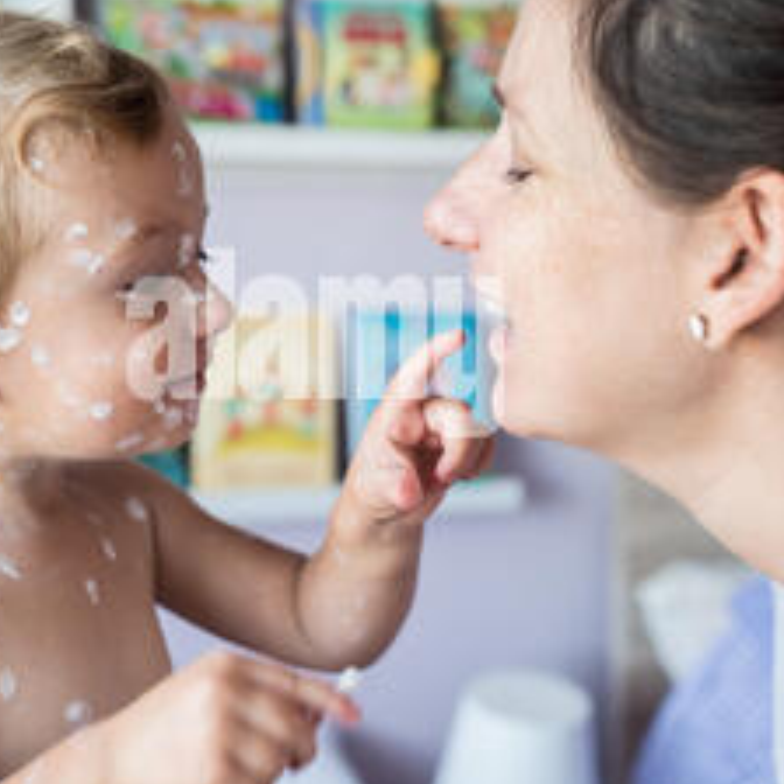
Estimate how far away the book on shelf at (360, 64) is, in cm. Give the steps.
Endpoints: (299, 64), (439, 64)
True span ≈ 14.6 cm
Span in pixels = 439 - 299 = 140 px
Focal length ≈ 1040 px
Distance from the camera = focal length * true span / span in pixels = 1040 * 14.6 / 140 = 108.5 cm
